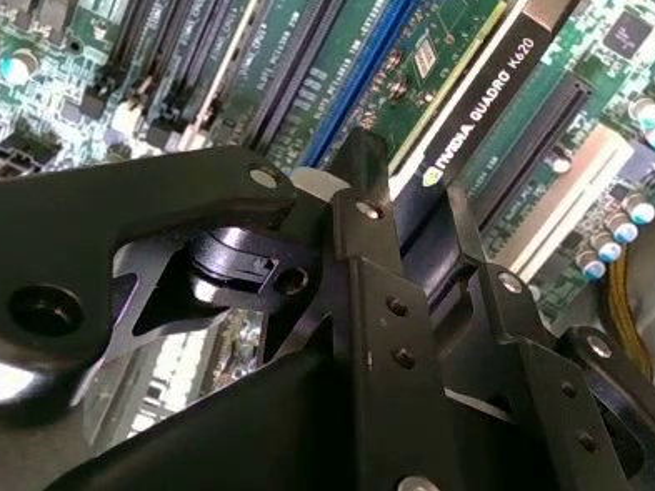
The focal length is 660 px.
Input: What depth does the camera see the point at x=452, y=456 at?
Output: It's 71 mm away.
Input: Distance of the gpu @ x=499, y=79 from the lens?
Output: Depth: 129 mm.
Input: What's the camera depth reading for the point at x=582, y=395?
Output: I'd say 94 mm.
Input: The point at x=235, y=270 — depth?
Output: 109 mm or so.
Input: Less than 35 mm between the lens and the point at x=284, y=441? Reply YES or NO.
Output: NO
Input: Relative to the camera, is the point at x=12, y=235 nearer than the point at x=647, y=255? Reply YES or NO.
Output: YES
